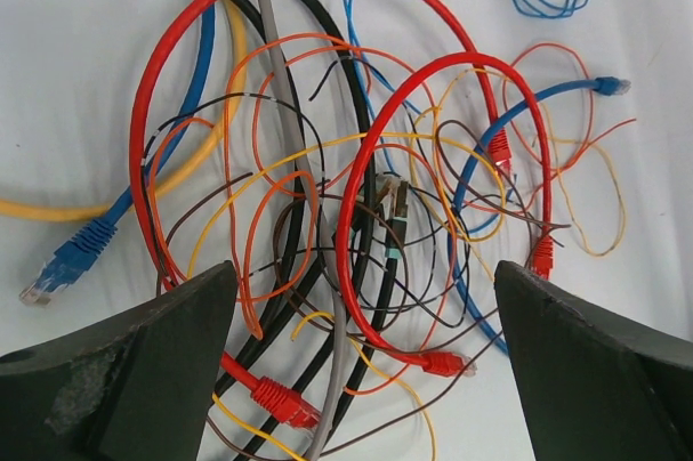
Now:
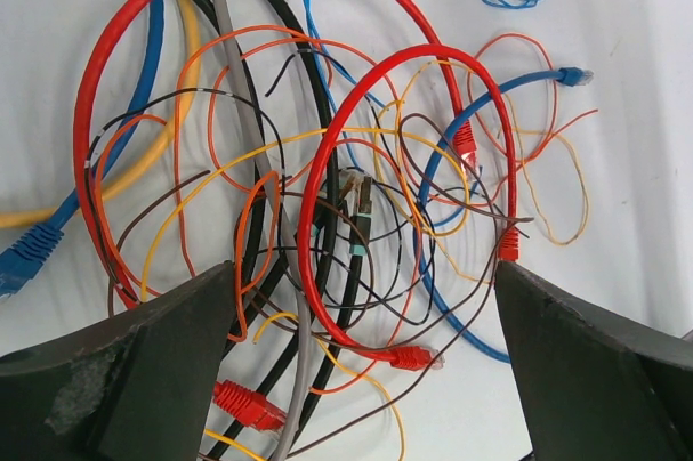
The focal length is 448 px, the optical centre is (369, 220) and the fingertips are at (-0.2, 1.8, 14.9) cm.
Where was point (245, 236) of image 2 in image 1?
[284, 236]
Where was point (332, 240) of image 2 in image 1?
[369, 242]
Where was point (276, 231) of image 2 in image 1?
[315, 231]
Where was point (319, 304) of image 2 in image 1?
[354, 304]
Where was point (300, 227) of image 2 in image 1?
[339, 228]
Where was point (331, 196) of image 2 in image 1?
[368, 200]
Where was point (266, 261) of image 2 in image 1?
[304, 261]
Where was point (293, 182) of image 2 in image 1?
[332, 185]
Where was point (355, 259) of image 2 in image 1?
[390, 262]
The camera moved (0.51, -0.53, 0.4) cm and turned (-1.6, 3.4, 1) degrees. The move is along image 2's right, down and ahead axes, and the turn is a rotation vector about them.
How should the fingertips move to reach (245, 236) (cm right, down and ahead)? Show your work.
In image 1: (284, 236)
Lens distortion: small, but there's too little parallax to triangulate reliably
Depth by eye ≈ 22.7 cm
Right of the camera = (x - centre x) · depth / focal length = (245 - 369) · 22.7 / 448 = -6.3 cm
Down from the camera = (y - centre y) · depth / focal length = (236 - 220) · 22.7 / 448 = 0.8 cm
Offset = (right, down, depth) - fingertips = (-6.3, 0.8, 22.7) - (-0.2, 1.8, 14.9) = (-6.1, -1.0, 7.8) cm
Between the fingers? no
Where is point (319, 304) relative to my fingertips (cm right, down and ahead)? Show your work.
In image 1: (354, 304)
Lens distortion: small
With the camera's turn undone = (354, 304) rotated by (1.6, -3.4, -1) degrees = (329, 292)
Shift in y = 292 - 304 = -12 px
Pixels from centre = 292 - 220 = 72 px
Depth = (focal length · move down - pixels from centre · move ahead) / shift = (448 · (-0.53) - 72 · 0.4) / (-12) = (-237.44 - 28.8) / (-12) = -266.24 / (-12) = 22.2 cm
Right of the camera = (x - centre x) · depth / focal length = (319 - 369) · 22.2 / 448 = -2.5 cm
Down from the camera = (y - centre y) · depth / focal length = (304 - 220) · 22.2 / 448 = 4.2 cm
Offset = (right, down, depth) - fingertips = (-2.5, 4.2, 22.2) - (-0.2, 1.8, 14.9) = (-2.3, 2.4, 7.3) cm
Between the fingers? no
